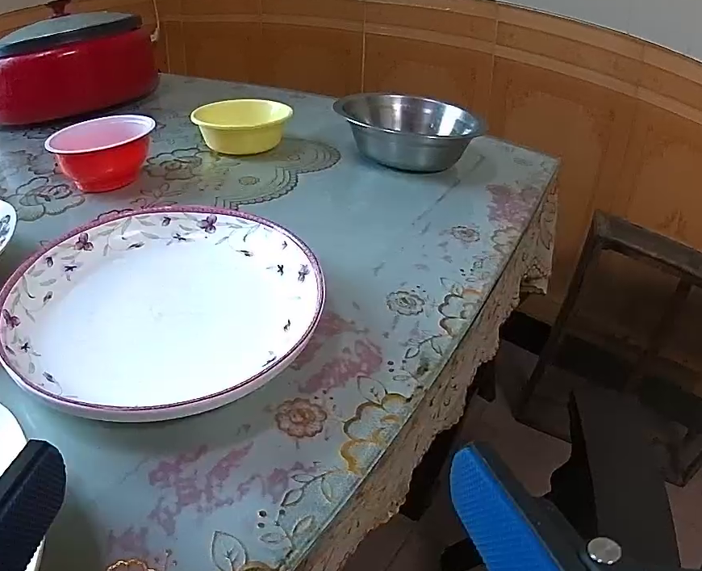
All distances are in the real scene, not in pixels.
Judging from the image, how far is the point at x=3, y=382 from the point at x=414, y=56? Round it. Taking depth into account, the point at x=3, y=382 and the point at x=414, y=56 are 135 cm apart.
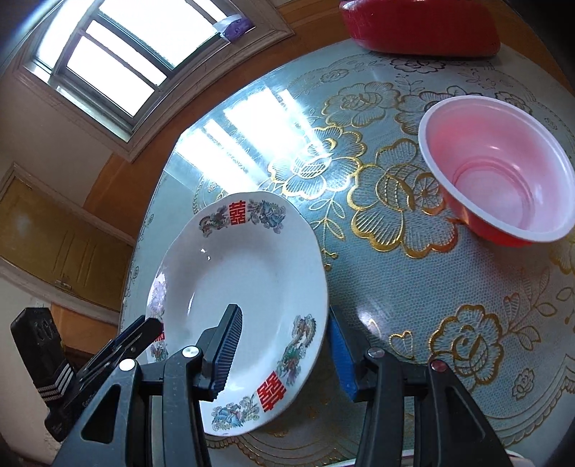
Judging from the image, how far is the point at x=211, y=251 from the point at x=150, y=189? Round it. Taking depth into account, the point at x=211, y=251 and the point at x=150, y=189 are 177 cm apart.
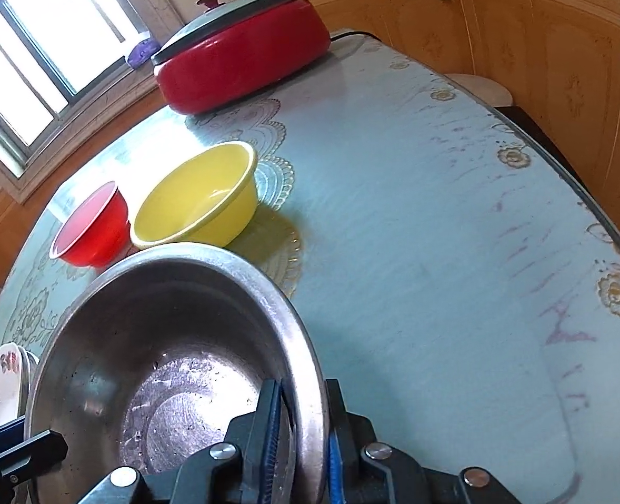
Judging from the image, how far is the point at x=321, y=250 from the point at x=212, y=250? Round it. Taking depth into account, the point at x=321, y=250 and the point at x=212, y=250 are 8 cm apart.
